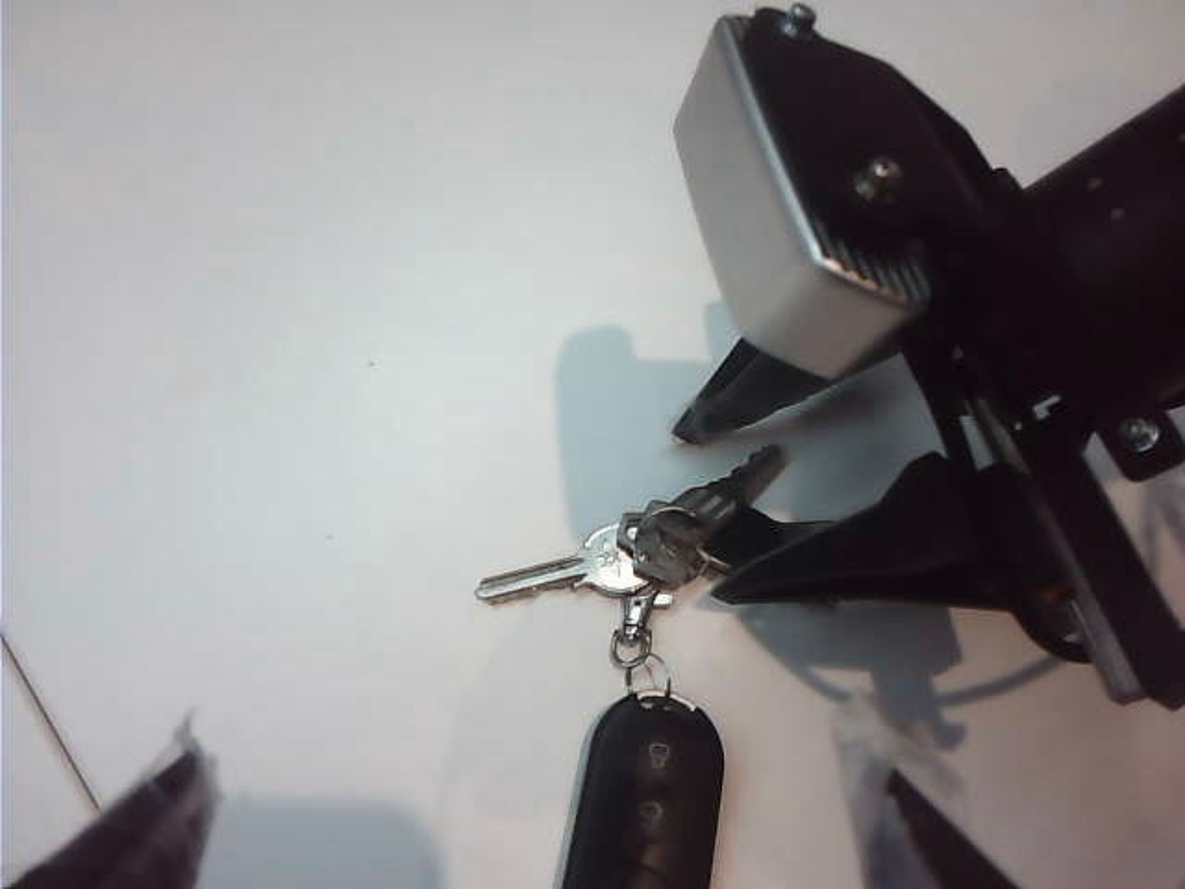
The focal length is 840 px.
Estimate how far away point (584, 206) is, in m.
0.31
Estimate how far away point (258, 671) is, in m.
0.22
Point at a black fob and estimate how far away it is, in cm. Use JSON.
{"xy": [639, 806], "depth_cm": 20.4}
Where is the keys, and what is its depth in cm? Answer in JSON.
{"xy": [639, 545], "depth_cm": 24.3}
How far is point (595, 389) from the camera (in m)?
0.27
